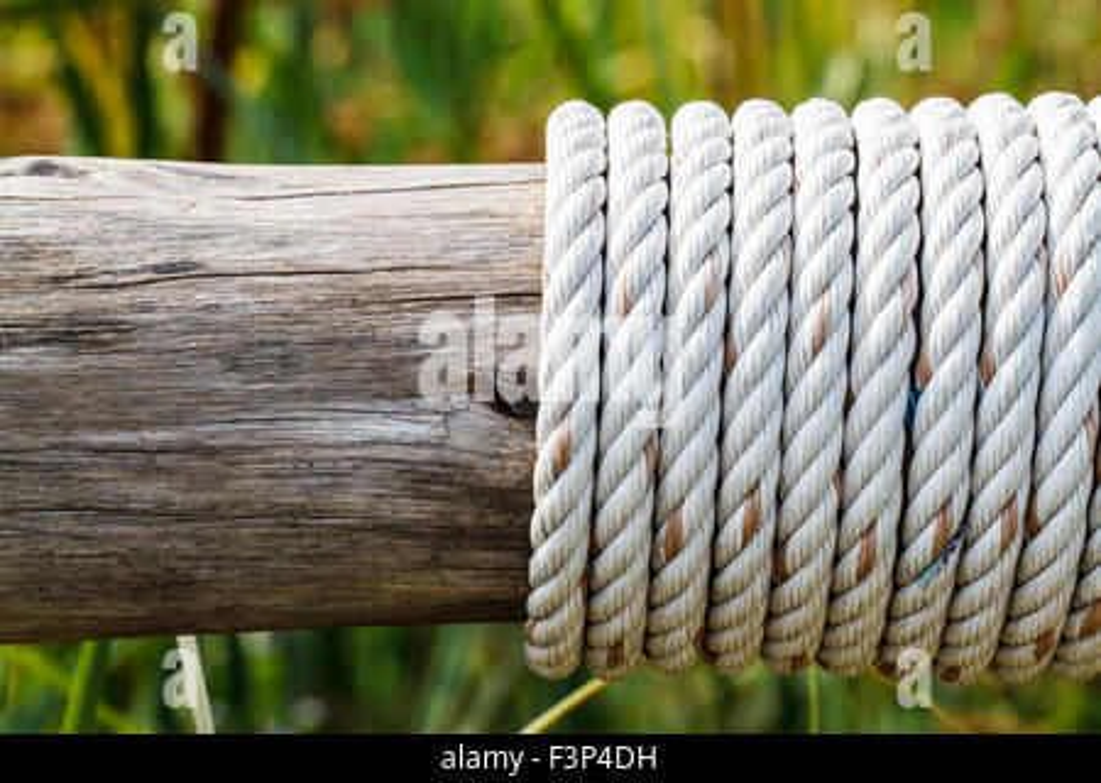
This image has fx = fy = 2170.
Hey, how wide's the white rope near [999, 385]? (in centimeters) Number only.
1.2
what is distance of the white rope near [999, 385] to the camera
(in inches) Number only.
17.7
